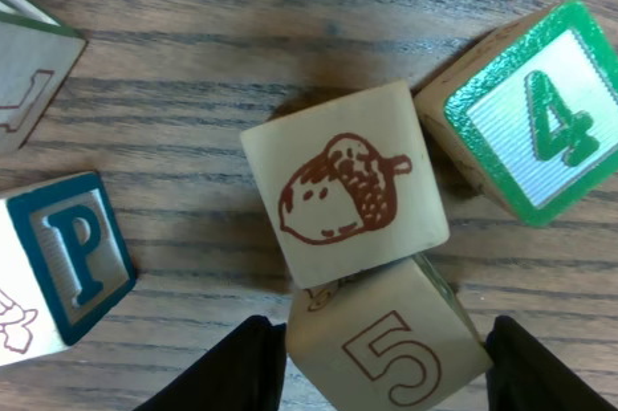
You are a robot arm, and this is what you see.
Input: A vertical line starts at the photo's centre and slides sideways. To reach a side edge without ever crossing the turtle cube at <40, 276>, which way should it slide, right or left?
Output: Right
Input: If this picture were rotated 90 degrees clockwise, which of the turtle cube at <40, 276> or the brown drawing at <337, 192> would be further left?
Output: The turtle cube
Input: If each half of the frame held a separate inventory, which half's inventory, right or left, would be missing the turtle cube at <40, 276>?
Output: Right
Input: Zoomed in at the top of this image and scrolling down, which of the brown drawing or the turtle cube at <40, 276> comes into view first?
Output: The brown drawing
